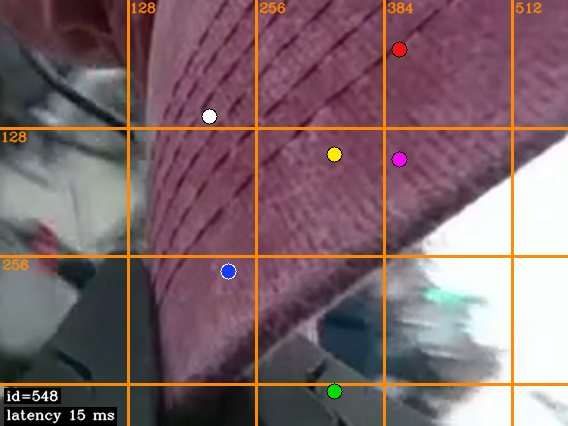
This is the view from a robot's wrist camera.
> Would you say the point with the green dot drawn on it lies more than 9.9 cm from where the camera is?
no
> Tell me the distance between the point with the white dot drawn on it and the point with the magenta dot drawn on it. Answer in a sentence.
I get 2.4 cm.
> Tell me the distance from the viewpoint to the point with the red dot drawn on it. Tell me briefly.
Close to 8.2 cm.
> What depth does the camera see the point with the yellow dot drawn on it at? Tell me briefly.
8.2 cm from the camera.
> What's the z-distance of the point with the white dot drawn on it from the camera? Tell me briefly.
Maybe 9.2 cm.
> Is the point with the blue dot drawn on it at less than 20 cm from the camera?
yes
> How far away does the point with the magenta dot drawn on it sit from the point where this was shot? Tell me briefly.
Roughly 7.9 cm.
